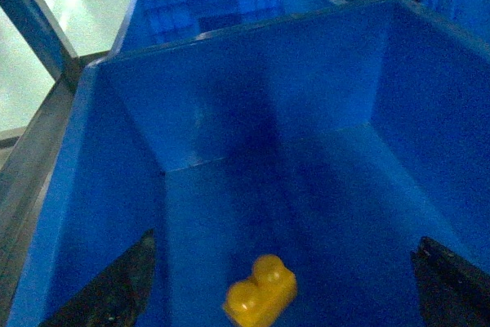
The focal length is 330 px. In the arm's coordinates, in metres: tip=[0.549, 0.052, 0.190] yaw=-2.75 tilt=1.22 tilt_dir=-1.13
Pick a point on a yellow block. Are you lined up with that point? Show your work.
Yellow block: at (260, 297)
Spot straight below the gripper: below the picture
Error right in the picture ~ -0.028 m
Error up in the picture ~ 0.050 m
Picture right, in the arm's axes = (cos(yaw), sin(yaw)) = (cos(-2.75), sin(-2.75)) = (-0.924, -0.382)
Picture up, in the arm's axes = (-sin(yaw), cos(yaw)) = (0.382, -0.924)
Move = error right * picture right + error up * picture up = -0.028 * (-0.924, -0.382) + 0.050 * (0.382, -0.924) = (0.045, -0.036) m
New position = tip + move = (0.549, 0.052) + (0.045, -0.036) = (0.594, 0.016) m
Distance to move = sqrt(0.045**2 + (-0.036)**2) = 0.058 m
Lined up (within 0.02 m)? 0.058 >= 0.02, so no
